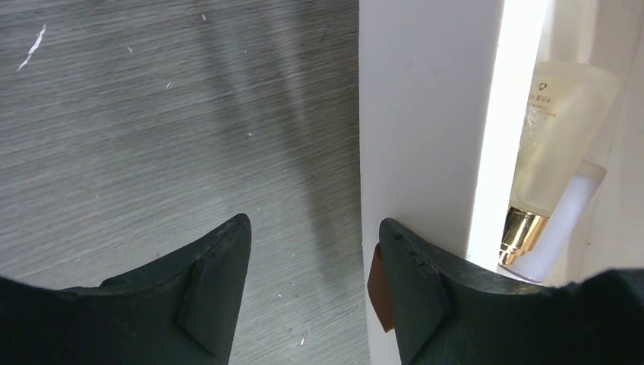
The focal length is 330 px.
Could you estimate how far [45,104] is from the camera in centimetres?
16.6

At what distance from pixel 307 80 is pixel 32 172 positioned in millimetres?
163

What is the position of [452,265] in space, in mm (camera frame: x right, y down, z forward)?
(35, 22, 88)

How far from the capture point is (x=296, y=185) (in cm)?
23.3

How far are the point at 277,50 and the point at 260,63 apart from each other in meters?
0.013

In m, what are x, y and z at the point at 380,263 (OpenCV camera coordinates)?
(0.024, 0.032, 0.131)

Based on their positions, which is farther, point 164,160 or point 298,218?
point 298,218

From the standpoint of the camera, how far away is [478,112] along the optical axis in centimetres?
8.7

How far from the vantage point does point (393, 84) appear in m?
0.106

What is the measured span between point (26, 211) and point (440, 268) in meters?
0.214

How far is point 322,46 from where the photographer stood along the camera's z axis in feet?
0.682

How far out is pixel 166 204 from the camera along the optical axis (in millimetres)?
205

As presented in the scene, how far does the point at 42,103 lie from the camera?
0.543 ft

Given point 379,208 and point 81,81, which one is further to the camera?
point 81,81

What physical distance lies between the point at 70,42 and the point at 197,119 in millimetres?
69

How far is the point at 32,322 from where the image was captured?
0.041m

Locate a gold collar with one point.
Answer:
[523,231]

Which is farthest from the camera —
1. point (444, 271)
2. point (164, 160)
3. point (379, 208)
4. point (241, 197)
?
point (241, 197)
